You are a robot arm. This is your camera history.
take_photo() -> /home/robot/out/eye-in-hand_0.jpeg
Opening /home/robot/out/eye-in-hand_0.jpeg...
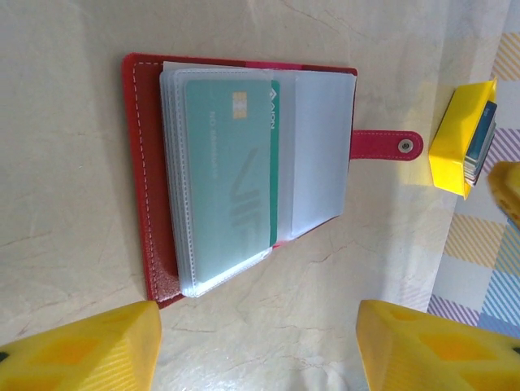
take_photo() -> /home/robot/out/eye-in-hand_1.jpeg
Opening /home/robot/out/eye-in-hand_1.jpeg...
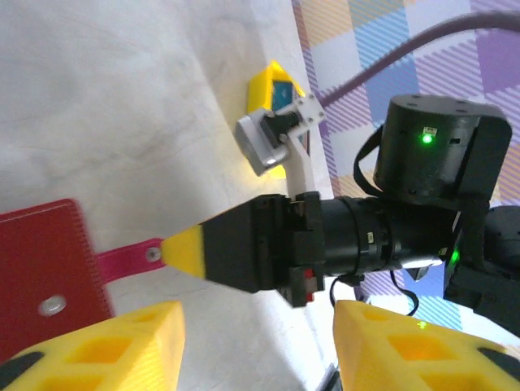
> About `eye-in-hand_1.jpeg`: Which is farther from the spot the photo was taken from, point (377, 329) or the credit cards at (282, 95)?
the credit cards at (282, 95)
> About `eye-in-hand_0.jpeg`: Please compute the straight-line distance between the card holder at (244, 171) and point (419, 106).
approx. 0.266 m
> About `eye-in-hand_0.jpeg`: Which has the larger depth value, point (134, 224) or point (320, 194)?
point (320, 194)
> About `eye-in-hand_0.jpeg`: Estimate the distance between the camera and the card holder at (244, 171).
approx. 0.145 m
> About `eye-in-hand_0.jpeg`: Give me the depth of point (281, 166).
approx. 0.166 m
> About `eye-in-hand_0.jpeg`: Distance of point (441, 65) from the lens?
approx. 0.351 m
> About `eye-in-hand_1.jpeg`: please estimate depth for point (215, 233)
approx. 0.202 m
